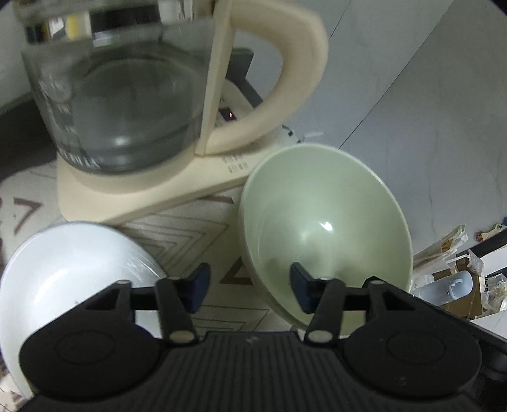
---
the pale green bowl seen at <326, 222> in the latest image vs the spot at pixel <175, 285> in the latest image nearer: the spot at pixel <175, 285> in the latest image
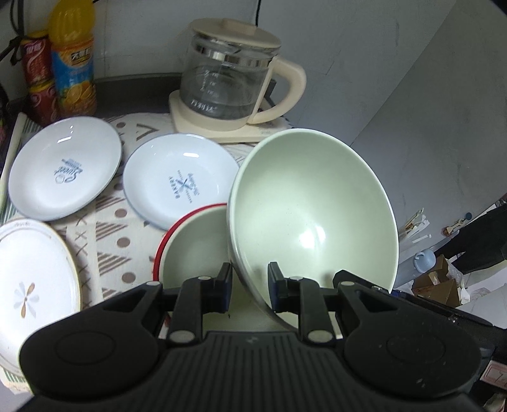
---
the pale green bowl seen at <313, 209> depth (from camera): 0.208 metres
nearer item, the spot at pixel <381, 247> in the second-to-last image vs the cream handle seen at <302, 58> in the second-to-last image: the cream handle seen at <302, 58> in the second-to-last image
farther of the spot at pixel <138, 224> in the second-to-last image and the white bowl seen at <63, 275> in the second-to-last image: the spot at pixel <138, 224> in the second-to-last image
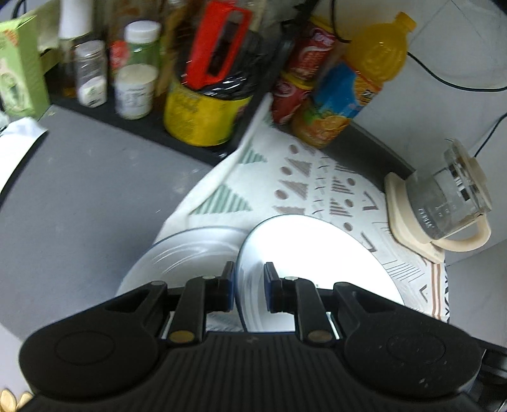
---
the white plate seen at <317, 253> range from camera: 0.196 metres
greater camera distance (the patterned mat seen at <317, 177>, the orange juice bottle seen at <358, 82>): the patterned mat
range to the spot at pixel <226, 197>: 0.284 metres
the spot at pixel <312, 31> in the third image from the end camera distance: 0.093 metres
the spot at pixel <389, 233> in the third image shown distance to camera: 0.378 metres
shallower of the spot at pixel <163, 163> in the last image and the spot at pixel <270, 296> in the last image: the spot at pixel <270, 296> in the last image
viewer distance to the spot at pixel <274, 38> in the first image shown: 0.106 metres
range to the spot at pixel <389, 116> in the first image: 0.624 metres
